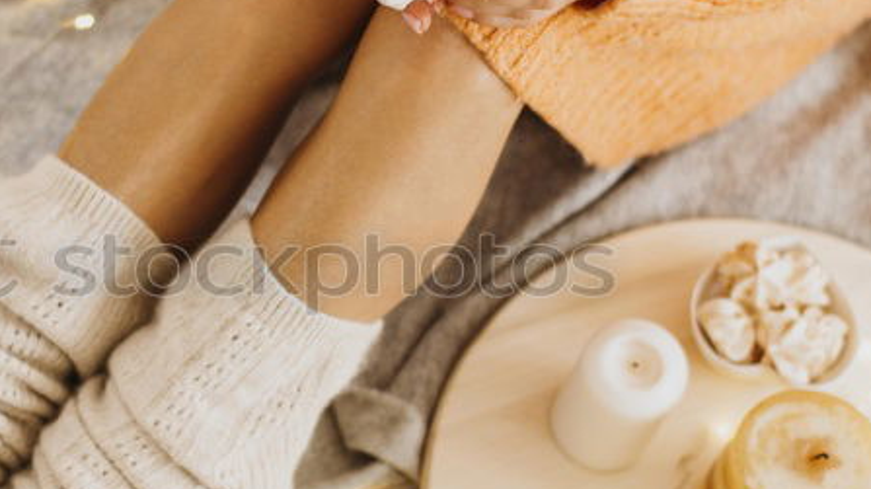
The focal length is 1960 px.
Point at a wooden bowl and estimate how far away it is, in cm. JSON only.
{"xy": [762, 363], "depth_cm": 105.4}
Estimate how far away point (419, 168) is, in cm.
93.5
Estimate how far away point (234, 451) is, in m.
0.937
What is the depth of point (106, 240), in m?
0.955
